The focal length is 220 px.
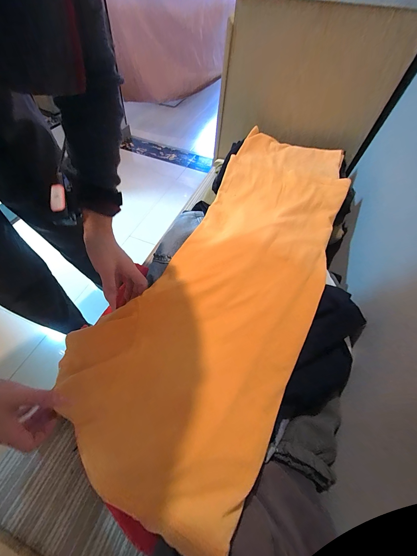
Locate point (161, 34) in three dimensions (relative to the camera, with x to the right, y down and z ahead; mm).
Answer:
(-292, -1485, 1431)

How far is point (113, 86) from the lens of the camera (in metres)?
0.294

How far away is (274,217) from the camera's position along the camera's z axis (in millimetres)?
477

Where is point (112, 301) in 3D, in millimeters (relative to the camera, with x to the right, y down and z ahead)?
(-155, 39, 348)

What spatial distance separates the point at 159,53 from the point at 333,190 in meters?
1.673

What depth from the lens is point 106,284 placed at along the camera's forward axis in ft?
1.113

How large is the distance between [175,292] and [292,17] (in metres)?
1.033

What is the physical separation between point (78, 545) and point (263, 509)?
9.20 inches

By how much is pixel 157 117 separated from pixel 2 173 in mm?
2145

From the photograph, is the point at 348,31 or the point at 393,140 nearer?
the point at 393,140

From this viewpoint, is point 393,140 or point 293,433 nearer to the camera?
point 293,433

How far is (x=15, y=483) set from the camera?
276mm

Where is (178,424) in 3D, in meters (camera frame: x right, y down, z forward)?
(-0.039, 0.187, 0.274)

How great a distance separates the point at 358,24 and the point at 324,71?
0.119m

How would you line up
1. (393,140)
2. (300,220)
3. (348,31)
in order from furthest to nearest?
(348,31) → (393,140) → (300,220)

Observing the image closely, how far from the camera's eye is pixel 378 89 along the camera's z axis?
588 mm

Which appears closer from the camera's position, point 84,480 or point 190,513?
point 190,513

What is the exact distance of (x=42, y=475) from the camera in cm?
28.6

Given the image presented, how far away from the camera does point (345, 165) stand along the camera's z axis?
664 millimetres

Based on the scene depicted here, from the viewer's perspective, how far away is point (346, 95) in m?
0.639

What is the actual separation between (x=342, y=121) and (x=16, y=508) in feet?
3.330

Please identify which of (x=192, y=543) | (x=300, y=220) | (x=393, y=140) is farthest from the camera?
(x=393, y=140)

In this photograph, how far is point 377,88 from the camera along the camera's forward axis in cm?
58.9
